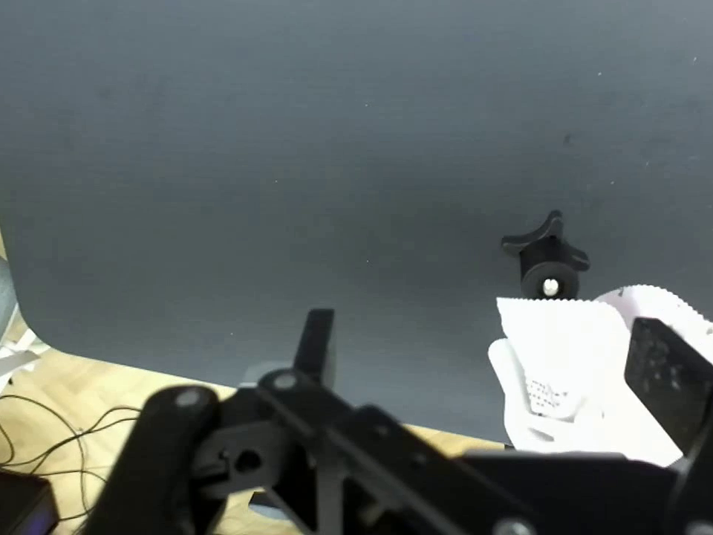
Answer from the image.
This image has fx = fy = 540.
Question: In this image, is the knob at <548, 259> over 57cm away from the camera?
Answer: No

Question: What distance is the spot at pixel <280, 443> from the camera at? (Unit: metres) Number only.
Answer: 0.114

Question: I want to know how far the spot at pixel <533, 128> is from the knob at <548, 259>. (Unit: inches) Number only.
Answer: 9.1

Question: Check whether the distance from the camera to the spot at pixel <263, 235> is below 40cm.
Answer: No

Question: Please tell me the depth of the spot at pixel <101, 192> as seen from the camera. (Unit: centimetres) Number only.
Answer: 55.5

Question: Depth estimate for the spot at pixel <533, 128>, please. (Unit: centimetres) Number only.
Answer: 43.6

